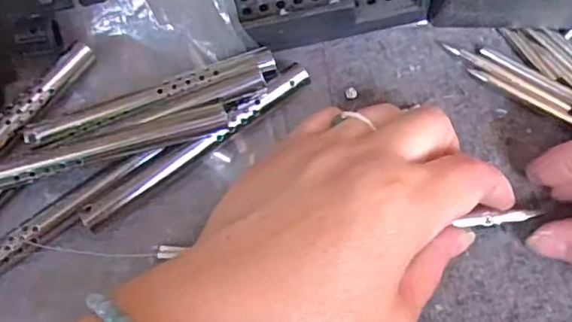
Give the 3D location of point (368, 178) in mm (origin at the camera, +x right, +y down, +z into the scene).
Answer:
(26, 6, 184)

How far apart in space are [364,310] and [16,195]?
0.506 feet

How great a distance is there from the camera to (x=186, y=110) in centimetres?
24.2

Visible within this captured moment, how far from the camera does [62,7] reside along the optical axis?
25.8cm

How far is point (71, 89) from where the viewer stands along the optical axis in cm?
25.8

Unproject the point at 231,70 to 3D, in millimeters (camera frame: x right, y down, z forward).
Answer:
(-23, -38, 244)

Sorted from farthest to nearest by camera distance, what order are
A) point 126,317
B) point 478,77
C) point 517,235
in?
point 478,77 > point 517,235 > point 126,317

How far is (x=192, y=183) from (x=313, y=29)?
0.278 feet

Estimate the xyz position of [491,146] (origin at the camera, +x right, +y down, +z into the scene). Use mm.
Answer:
(88, -6, 248)

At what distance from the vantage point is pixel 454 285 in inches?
9.02

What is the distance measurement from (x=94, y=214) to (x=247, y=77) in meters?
0.083

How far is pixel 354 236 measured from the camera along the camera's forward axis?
175mm

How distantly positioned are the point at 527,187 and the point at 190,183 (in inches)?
5.55

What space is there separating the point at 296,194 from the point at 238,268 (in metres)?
0.031

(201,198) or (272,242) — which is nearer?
(272,242)

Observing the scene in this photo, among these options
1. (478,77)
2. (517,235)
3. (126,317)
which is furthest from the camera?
(478,77)

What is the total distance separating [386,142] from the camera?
198mm

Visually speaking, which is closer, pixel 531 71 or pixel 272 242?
pixel 272 242

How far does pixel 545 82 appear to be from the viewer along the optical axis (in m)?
0.258

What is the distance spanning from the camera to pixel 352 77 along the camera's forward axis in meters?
0.259

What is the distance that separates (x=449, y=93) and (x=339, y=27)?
0.057 m

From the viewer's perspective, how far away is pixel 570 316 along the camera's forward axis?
0.225m

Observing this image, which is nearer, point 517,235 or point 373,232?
point 373,232
